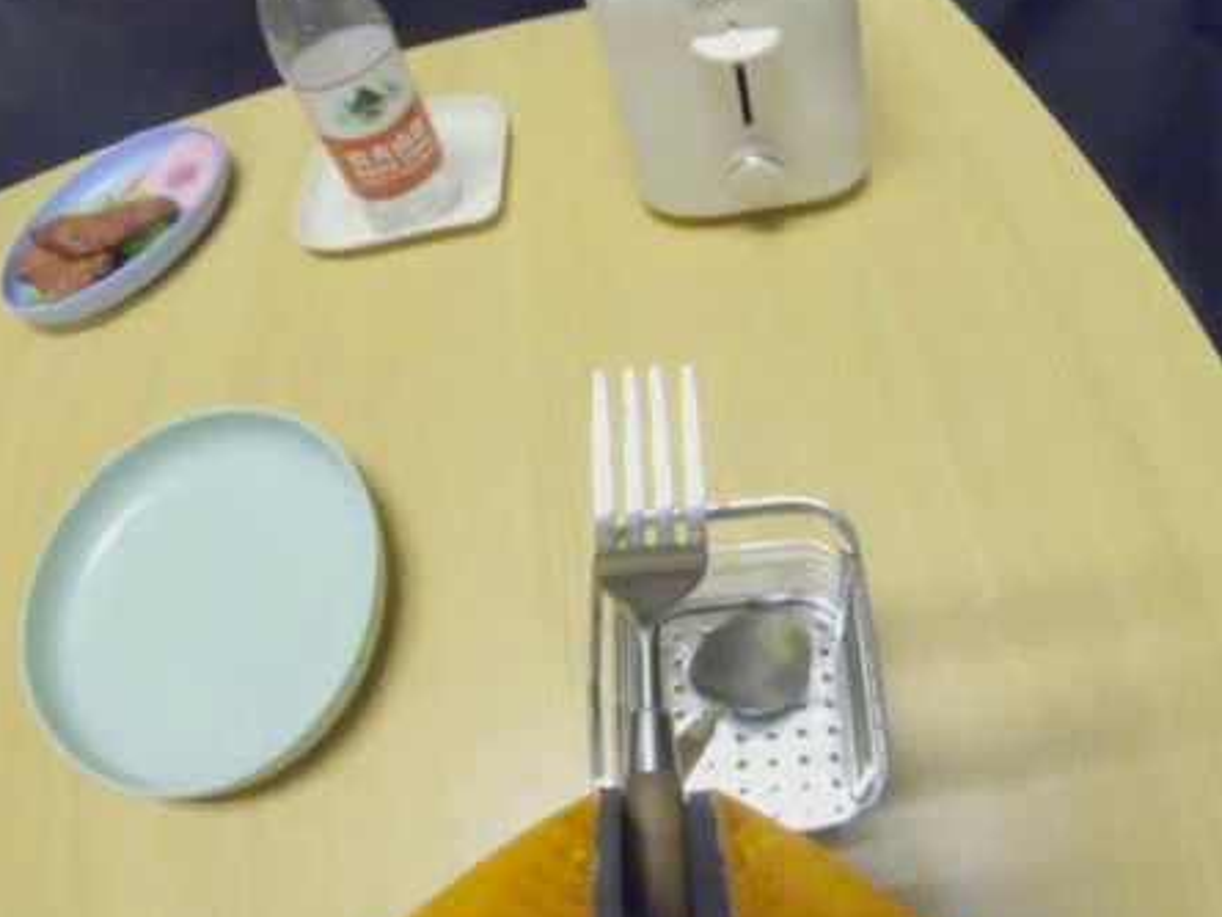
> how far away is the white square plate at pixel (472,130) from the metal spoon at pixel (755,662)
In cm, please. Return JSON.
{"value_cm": 45}
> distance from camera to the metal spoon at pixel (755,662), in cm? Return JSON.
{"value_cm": 30}
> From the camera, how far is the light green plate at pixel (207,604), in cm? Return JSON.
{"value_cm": 36}
